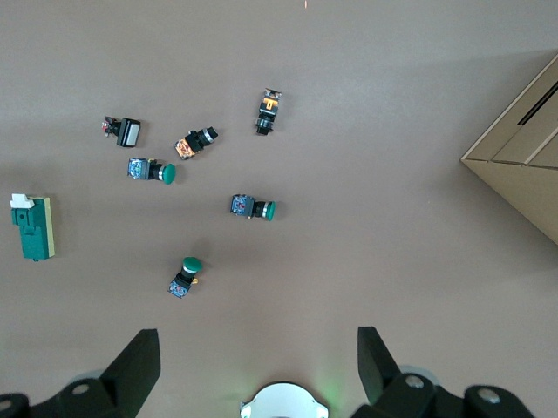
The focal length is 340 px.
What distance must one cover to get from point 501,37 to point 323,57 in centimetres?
30.1

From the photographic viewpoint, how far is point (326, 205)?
638 mm

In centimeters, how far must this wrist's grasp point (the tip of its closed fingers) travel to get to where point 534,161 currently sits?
44.7

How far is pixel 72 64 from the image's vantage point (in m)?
0.604

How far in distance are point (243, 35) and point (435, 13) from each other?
327 mm

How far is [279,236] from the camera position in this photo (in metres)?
0.655

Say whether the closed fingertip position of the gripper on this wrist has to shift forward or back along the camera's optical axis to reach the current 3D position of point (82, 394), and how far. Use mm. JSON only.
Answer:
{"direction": "back", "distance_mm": 64}

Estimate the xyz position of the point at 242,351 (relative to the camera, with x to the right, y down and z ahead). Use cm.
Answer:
(-8.1, 29.8, 70.9)

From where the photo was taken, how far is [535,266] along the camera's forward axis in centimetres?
64.6

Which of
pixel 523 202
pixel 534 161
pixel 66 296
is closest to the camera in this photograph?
pixel 534 161

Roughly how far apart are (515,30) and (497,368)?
64.9 centimetres

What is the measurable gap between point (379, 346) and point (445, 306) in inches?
24.76

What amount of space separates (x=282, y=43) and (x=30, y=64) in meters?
0.458

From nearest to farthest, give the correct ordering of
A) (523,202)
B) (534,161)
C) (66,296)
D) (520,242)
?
1. (534,161)
2. (523,202)
3. (520,242)
4. (66,296)

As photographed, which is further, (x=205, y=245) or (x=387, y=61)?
(x=205, y=245)

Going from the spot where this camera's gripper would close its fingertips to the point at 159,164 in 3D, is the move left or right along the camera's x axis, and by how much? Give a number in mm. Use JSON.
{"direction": "left", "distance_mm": 212}

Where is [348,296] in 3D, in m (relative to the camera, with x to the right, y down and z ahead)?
(0.135, 0.172, 0.674)

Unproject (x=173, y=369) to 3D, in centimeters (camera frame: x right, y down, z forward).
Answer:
(-23.2, 34.6, 72.6)

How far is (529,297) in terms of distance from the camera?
659 millimetres

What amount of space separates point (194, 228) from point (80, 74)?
0.348 metres

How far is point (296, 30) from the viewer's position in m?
0.577

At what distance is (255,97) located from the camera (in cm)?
60.3

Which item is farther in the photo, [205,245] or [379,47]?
[205,245]

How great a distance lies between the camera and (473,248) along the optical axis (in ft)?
2.112

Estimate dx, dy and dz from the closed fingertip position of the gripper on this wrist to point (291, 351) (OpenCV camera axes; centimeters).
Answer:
(3.3, 23.6, 54.1)

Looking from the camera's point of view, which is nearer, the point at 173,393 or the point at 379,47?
the point at 379,47

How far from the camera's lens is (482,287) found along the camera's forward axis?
0.659 meters
